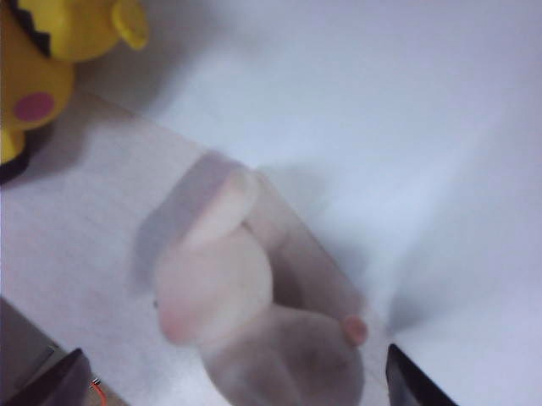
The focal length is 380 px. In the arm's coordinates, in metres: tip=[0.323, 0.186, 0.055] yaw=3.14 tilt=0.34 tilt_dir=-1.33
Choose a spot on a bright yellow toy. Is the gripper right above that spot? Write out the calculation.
Bright yellow toy: pixel (52, 34)
Going straight down, the gripper lands at: (239, 351)
Gap right in the image ≈ -0.035 m
Gap up in the image ≈ 0.072 m
Image right, in the arm's axes = (cos(yaw), sin(yaw)) = (cos(3.14), sin(3.14)) = (-1.000, 0.002)
Image up, in the arm's axes = (-sin(yaw), cos(yaw)) = (-0.002, -1.000)
Move = gap right * image right + gap up * image up = -0.035 * (-1.000, 0.002) + 0.072 * (-0.002, -1.000) = (0.035, -0.072) m
Goal = tip + move = (0.323, 0.186) + (0.035, -0.072) = (0.358, 0.114) m
Length of the move = sqrt(0.035^2 + (-0.072)^2) = 0.080 m
Lined up (within 0.02 m)? 0.080 >= 0.02, so no
